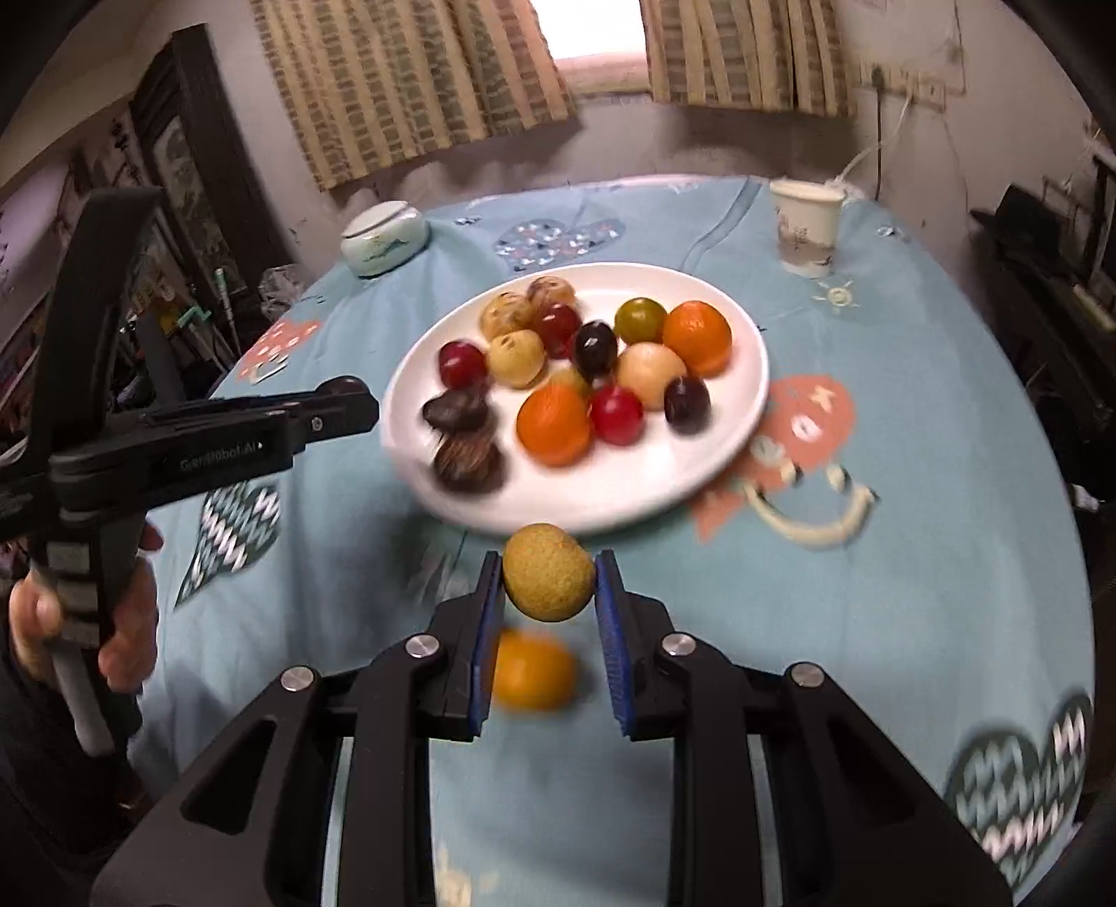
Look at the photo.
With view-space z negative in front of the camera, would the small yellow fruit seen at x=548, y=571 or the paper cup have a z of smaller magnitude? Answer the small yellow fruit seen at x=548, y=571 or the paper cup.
The small yellow fruit

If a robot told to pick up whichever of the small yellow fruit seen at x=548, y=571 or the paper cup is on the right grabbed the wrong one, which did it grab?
The small yellow fruit

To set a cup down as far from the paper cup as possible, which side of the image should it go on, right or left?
Left

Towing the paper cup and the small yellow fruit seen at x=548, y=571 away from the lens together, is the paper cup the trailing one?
No

